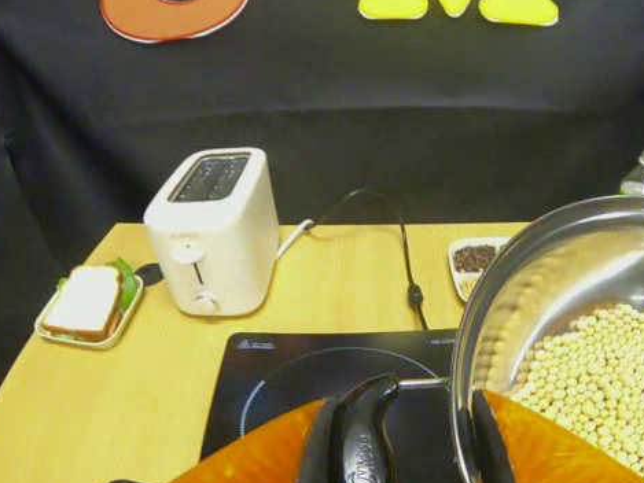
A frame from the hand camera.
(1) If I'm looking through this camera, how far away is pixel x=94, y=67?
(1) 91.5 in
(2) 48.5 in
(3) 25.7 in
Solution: (3)
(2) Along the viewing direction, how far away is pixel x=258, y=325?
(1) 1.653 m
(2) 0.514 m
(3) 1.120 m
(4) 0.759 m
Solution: (2)
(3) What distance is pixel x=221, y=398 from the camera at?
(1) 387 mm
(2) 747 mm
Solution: (1)
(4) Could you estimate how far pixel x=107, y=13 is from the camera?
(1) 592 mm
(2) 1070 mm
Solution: (1)
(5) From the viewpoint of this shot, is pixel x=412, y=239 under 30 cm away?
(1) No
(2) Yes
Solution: (1)
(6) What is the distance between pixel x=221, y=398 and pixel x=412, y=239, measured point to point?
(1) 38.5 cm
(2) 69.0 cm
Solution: (1)
